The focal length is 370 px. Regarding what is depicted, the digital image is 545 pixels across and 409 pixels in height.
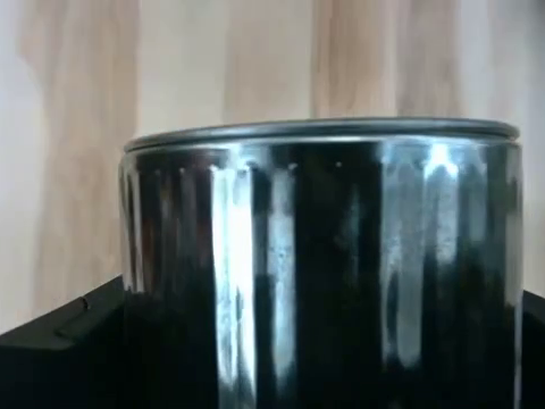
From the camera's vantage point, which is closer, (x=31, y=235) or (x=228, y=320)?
(x=228, y=320)

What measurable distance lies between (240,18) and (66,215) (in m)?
0.141

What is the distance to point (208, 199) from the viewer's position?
0.061 m

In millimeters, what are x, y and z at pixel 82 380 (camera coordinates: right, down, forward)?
(-31, 29, 60)

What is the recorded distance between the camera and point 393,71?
0.196 m

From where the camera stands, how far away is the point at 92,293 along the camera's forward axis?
0.077 meters

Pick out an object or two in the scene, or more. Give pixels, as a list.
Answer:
- silvery ribbed glass jar (320, 261)

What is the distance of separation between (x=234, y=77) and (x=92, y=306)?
0.155 m

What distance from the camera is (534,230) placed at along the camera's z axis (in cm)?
18.6

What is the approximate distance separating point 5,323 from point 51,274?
3.4 cm

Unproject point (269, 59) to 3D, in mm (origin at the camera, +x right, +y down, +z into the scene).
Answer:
(-2, -78, 198)

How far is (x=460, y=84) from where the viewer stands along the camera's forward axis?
0.637 ft

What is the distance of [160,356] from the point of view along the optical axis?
0.214ft

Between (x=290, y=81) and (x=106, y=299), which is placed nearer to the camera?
(x=106, y=299)

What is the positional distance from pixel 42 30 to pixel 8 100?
0.144 ft

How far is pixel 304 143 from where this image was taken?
0.057 m

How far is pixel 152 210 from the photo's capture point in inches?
2.61
